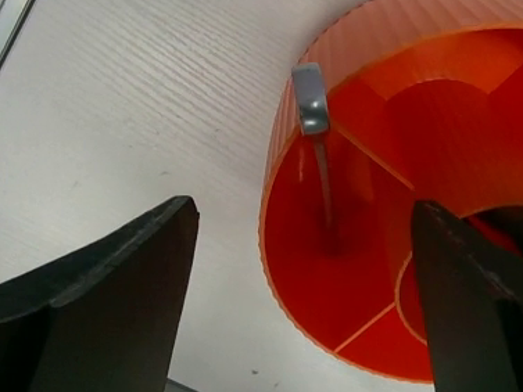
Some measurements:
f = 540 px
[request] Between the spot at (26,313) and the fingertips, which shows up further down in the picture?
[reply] In the picture, the spot at (26,313) appears further down.
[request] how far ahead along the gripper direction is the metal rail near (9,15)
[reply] Approximately 12 centimetres.
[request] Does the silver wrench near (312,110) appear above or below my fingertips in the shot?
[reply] The silver wrench near (312,110) appears above the fingertips in the shot.
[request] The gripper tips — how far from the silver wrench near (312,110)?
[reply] I'd put it at 3 centimetres.
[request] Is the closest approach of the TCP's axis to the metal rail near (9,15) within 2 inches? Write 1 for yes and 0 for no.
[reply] 0
